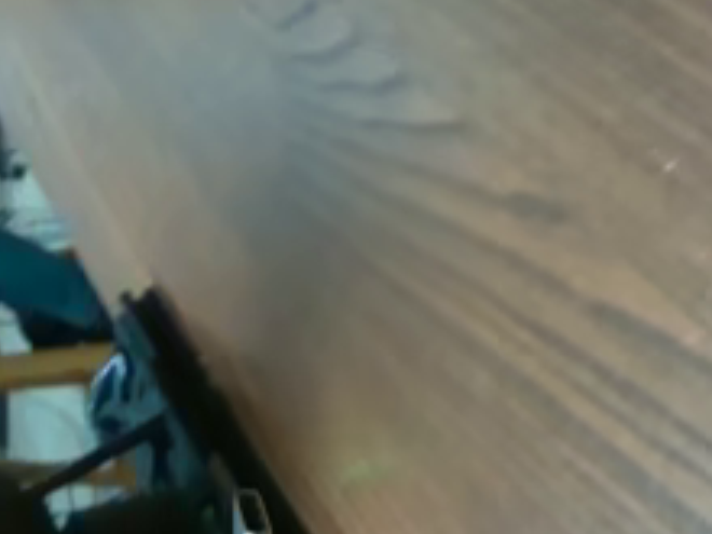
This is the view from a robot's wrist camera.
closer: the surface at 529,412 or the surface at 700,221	The surface at 700,221.
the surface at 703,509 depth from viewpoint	10.3 in.
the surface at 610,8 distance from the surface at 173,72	11.0 in.
